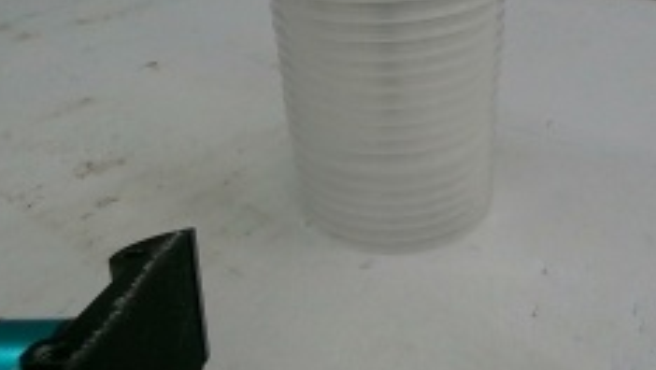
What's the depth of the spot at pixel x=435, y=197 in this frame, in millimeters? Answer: 194 mm
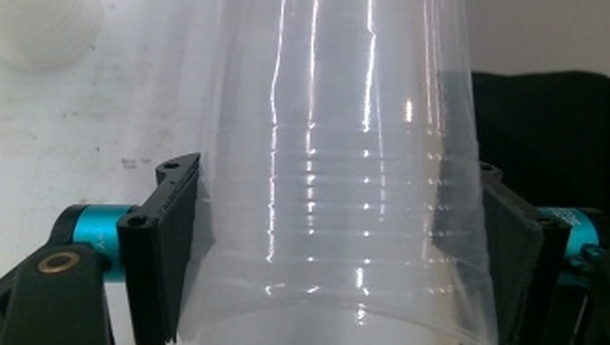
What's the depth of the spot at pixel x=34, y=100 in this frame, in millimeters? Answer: 235 mm
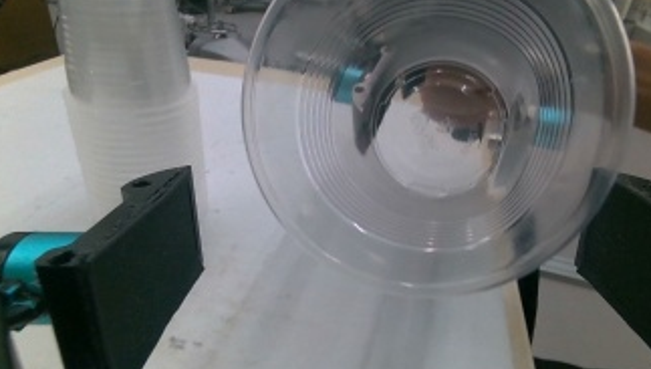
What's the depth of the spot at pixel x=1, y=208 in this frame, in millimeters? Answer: 301 mm
